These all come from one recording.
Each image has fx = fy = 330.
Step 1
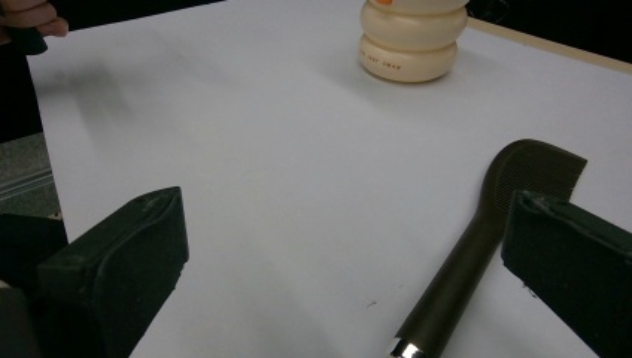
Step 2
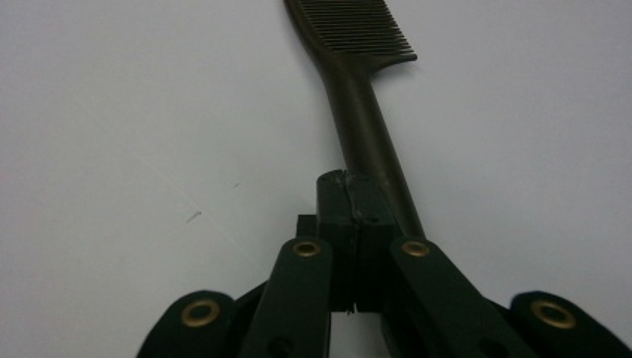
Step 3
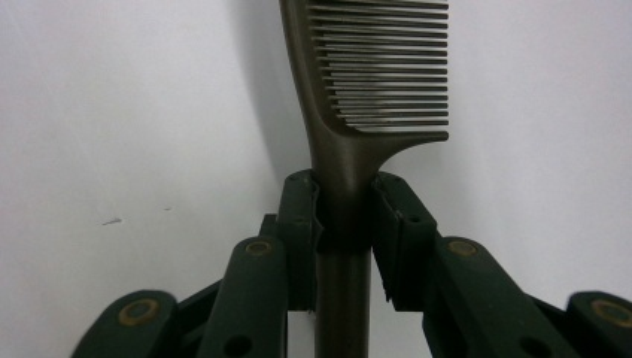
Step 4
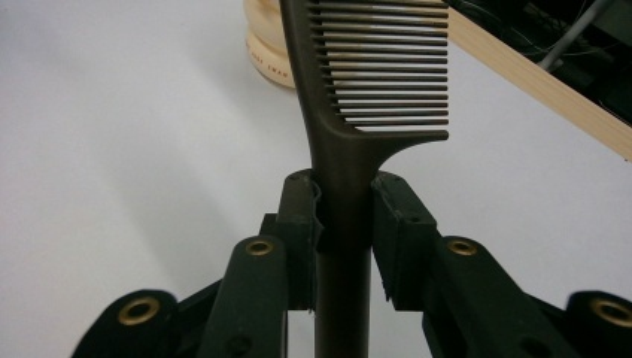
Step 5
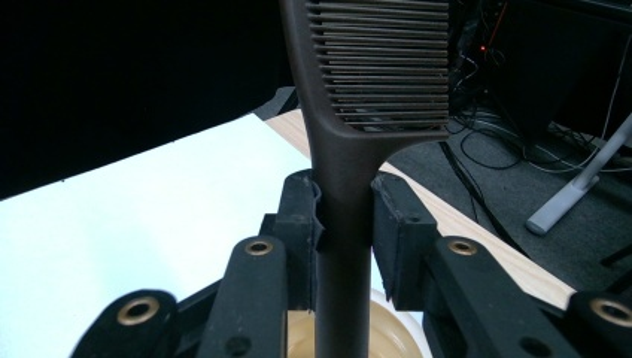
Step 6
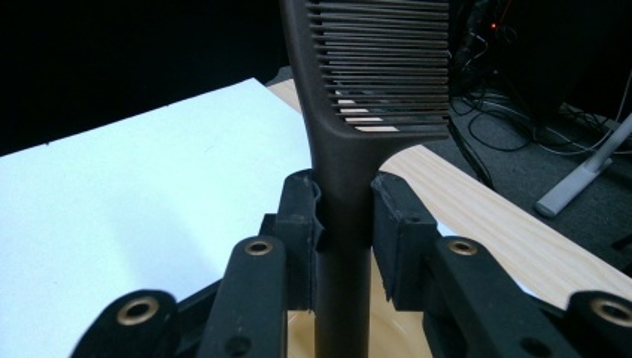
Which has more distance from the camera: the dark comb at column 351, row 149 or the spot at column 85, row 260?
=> The spot at column 85, row 260.
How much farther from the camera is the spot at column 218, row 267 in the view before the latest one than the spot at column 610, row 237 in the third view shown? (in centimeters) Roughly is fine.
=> 13 cm.
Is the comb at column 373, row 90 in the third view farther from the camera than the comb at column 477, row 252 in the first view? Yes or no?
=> No.
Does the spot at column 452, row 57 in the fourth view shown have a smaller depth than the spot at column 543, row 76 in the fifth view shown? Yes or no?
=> Yes.
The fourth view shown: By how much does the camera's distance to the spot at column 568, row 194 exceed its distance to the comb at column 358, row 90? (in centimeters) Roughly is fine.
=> Roughly 16 cm.
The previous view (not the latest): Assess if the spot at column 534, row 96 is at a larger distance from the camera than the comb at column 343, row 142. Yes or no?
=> Yes.
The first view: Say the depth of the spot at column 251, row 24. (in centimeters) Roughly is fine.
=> Roughly 46 cm.
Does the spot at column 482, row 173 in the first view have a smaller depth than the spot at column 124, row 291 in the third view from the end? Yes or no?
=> No.
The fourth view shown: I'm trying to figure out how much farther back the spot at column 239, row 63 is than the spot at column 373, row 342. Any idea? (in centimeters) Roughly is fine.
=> Roughly 10 cm.
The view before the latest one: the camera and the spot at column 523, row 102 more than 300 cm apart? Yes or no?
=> No.
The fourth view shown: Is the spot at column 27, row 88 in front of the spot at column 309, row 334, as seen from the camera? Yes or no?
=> No.
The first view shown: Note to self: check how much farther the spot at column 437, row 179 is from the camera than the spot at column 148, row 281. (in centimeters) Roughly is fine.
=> Roughly 16 cm.
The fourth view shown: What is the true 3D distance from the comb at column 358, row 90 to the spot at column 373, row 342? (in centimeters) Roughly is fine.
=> Roughly 15 cm.
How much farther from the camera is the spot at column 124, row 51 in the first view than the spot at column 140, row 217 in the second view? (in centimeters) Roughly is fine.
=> 28 cm.
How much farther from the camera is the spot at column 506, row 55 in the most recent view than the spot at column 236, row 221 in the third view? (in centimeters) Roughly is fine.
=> 141 cm.
